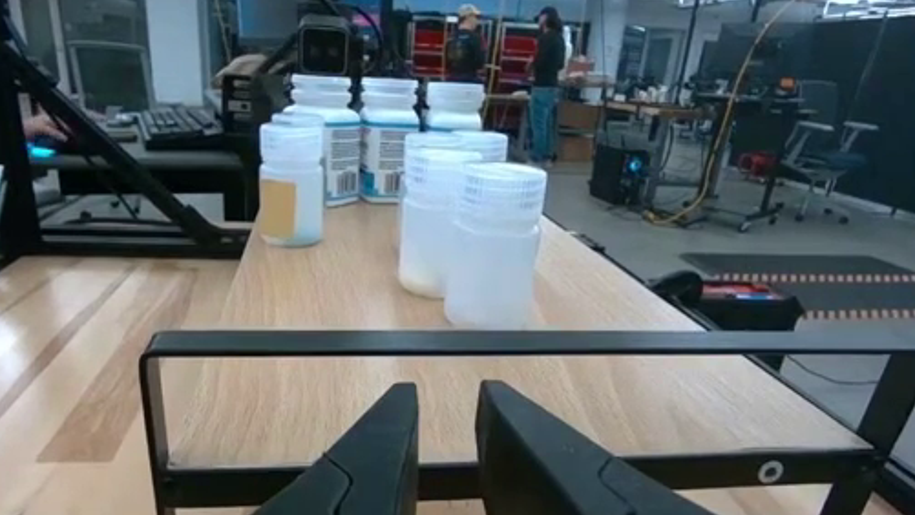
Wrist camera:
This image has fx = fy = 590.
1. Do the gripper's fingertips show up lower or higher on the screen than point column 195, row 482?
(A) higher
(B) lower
(A) higher
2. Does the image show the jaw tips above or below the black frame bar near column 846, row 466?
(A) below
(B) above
(B) above
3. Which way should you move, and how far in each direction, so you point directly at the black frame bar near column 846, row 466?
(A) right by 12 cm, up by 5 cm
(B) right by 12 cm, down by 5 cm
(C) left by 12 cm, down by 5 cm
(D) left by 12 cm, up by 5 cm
(B) right by 12 cm, down by 5 cm
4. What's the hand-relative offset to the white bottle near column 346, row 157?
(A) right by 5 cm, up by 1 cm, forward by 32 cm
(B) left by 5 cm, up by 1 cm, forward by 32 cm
(B) left by 5 cm, up by 1 cm, forward by 32 cm
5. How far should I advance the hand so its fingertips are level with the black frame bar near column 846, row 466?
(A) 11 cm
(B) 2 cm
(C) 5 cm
(C) 5 cm
